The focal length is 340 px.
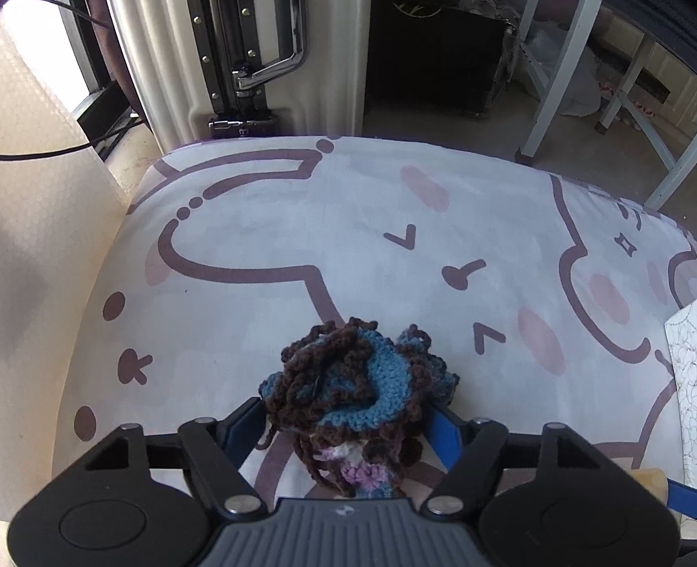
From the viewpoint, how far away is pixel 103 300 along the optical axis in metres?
0.210

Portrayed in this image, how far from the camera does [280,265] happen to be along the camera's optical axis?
22.1 centimetres

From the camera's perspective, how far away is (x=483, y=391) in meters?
0.181

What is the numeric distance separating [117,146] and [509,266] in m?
0.543

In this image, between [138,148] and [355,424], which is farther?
[138,148]

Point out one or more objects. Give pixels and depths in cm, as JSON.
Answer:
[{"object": "dark box", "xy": [437, 58], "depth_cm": 52.0}, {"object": "ribbed pale suitcase", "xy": [234, 58], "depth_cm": 23.9}, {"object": "cartoon-print bedsheet", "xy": [298, 228], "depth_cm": 23.5}]

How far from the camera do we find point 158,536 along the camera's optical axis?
0.041 meters

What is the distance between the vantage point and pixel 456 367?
188mm

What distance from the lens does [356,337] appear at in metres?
0.144

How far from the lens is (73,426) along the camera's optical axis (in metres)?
0.161

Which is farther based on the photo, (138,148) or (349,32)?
(138,148)

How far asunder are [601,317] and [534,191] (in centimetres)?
12.3

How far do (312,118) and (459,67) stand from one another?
16.34 inches

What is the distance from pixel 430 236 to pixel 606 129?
0.944m

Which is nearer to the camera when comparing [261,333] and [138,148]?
[261,333]

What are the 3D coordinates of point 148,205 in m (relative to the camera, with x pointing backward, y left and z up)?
(-0.254, 0.170, 0.072)

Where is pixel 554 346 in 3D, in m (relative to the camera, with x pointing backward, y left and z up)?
(-0.198, -0.139, -0.038)

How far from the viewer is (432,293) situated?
21.3 centimetres
